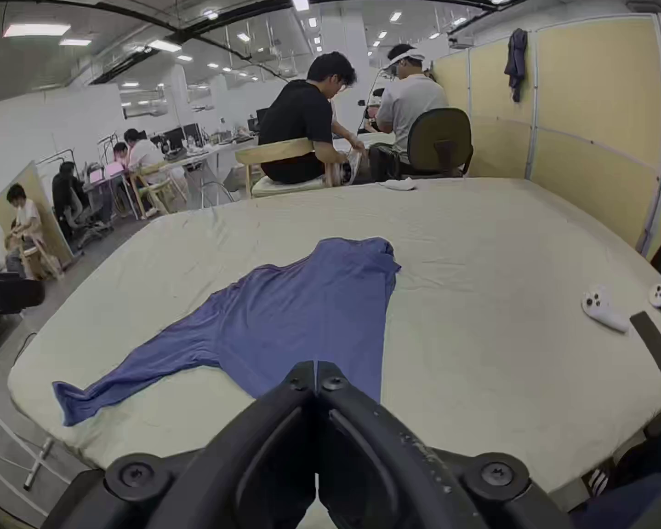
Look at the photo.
the spot at (508, 348) further from lens than the spot at (170, 343)
Answer: No
Depth reading at the spot at (267, 386) (inches)?
Answer: 14.7 in
Which one is farther, camera-wise: the spot at (181, 80) or the spot at (452, 330)?
Answer: The spot at (181, 80)
From the camera, how far is the spot at (359, 57) (inches)?
Answer: 195.7 in
